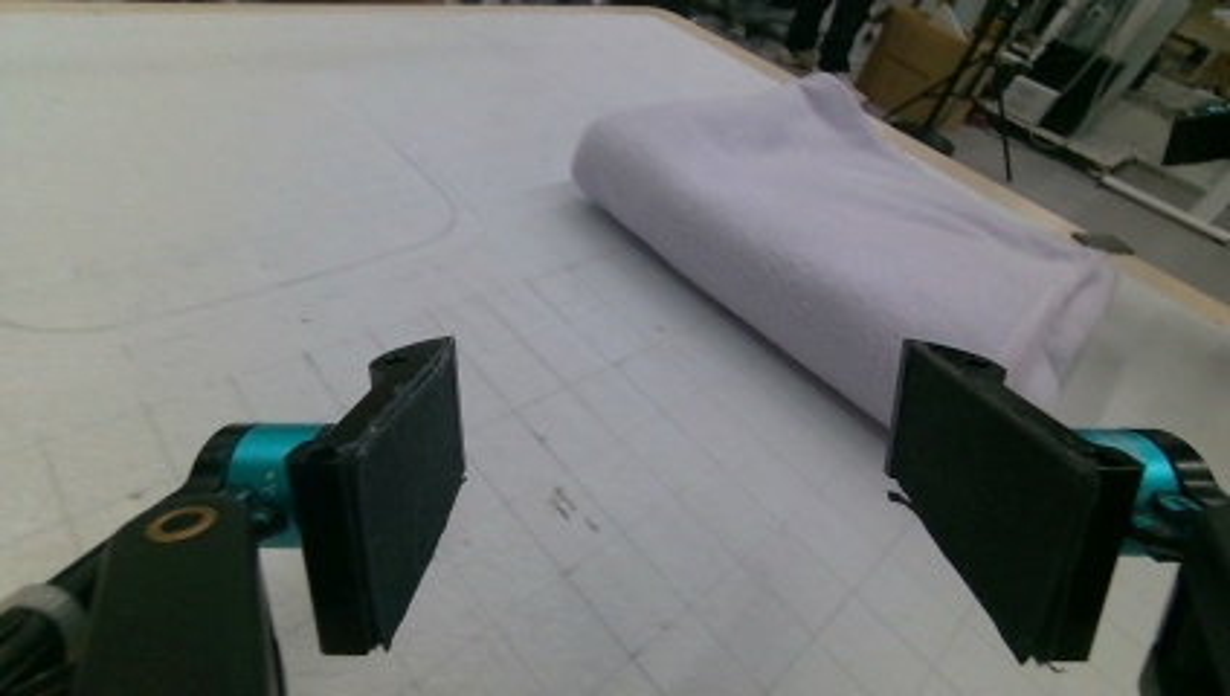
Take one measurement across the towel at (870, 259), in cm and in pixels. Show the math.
Physical span: about 18.2 cm
Edges: (642, 109), (1059, 384)
Span in pixels = sqrt((1059 - 642)^2 + (384 - 109)^2) = 500 px
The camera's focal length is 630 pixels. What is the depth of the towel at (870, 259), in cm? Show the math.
Depth = focal length * physical span / span in pixels = 630 * 18.2 / 500 = 22.9 cm
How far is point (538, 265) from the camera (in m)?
0.236
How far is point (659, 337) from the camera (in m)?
0.222
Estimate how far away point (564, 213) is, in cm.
26.8
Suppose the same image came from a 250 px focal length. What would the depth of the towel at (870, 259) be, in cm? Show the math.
Depth = focal length * physical span / span in pixels = 250 * 18.2 / 500 = 9.1 cm
